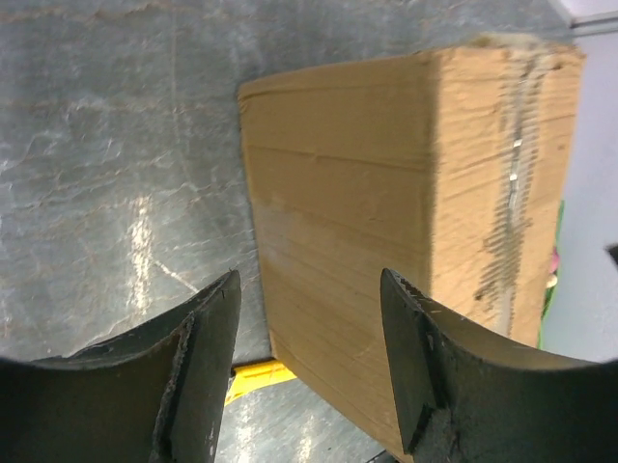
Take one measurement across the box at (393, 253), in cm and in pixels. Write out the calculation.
True size ≈ 22.6 cm
Opposite edges: (261, 272), (554, 231)
Apparent size = sqrt((554 - 261)^2 + (272 - 231)^2) = 296 px
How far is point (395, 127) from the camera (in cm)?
16.8
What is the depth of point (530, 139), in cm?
20.8
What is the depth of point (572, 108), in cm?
23.9
